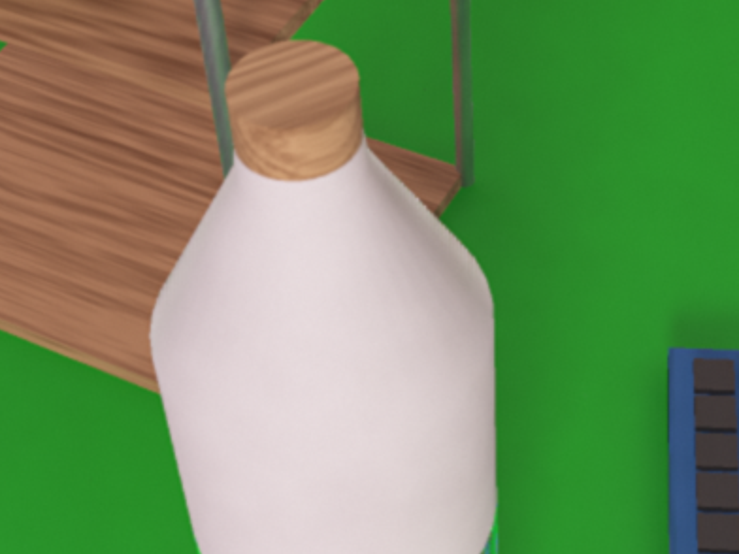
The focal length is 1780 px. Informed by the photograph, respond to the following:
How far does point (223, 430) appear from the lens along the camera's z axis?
43.0 centimetres

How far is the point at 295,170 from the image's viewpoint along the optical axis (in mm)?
397

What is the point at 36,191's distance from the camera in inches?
32.41

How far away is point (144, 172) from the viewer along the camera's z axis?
2.714ft

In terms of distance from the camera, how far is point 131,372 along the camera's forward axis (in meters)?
0.745
